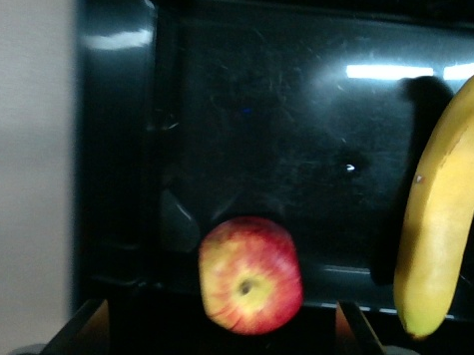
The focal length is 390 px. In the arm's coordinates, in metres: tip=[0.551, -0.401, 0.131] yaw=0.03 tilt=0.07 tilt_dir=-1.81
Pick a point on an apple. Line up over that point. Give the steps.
Apple: at (249, 274)
Where the gripper would land: (230, 266)
Offset right in the picture ≈ 0.011 m
Offset up in the picture ≈ -0.005 m
Picture right, in the arm's axes = (cos(yaw), sin(yaw)) = (cos(0.03), sin(0.03)) = (1.000, 0.030)
Picture up, in the arm's axes = (-sin(yaw), cos(yaw)) = (-0.030, 1.000)
Move = offset right × picture right + offset up × picture up = 0.011 × (1.000, 0.030) + (-0.005) × (-0.030, 1.000) = (0.011, -0.005) m
New position = tip + move = (0.551, -0.401) + (0.011, -0.005) = (0.562, -0.406) m
Length of the move = √(0.011² + (-0.005)²) = 0.012 m
Lined up to begin with (within 0.02 m)? 0.012 < 0.02, so yes
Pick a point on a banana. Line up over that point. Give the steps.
Banana: at (453, 202)
Where the gripper would land: (230, 266)
Offset right in the picture ≈ 0.142 m
Offset up in the picture ≈ 0.028 m
Picture right, in the arm's axes = (cos(yaw), sin(yaw)) = (cos(0.03), sin(0.03)) = (1.000, 0.030)
Picture up, in the arm's axes = (-sin(yaw), cos(yaw)) = (-0.030, 1.000)
Move = offset right × picture right + offset up × picture up = 0.142 × (1.000, 0.030) + 0.028 × (-0.030, 1.000) = (0.141, 0.032) m
New position = tip + move = (0.551, -0.401) + (0.141, 0.032) = (0.692, -0.369) m
Length of the move = √(0.141² + 0.032²) = 0.145 m
Lined up to begin with (within 0.02 m)? 0.145 ≥ 0.02, so no
